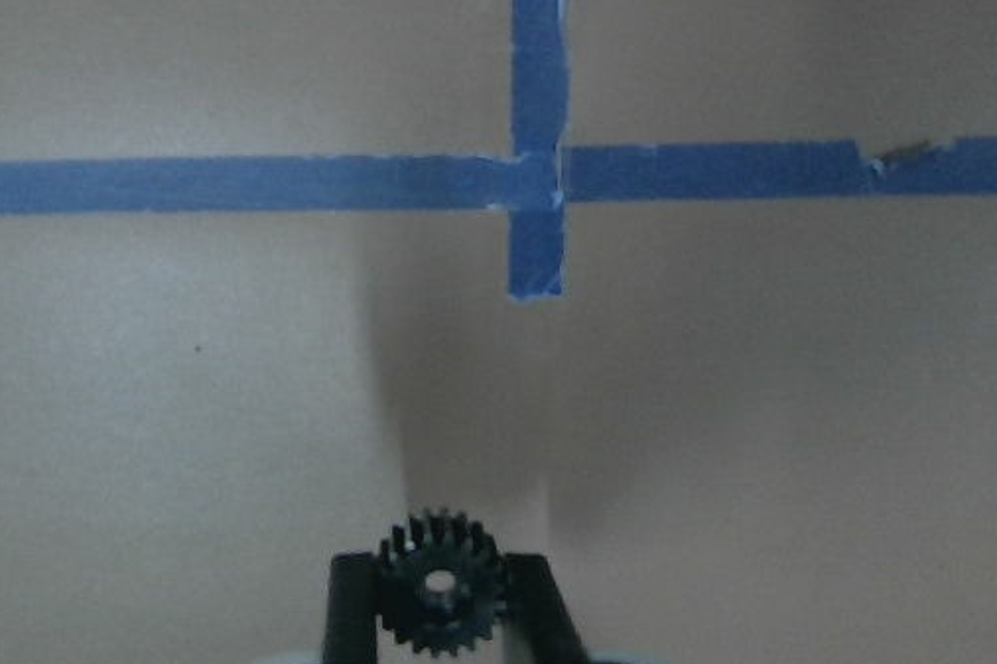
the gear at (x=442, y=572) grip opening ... 2.0 cm
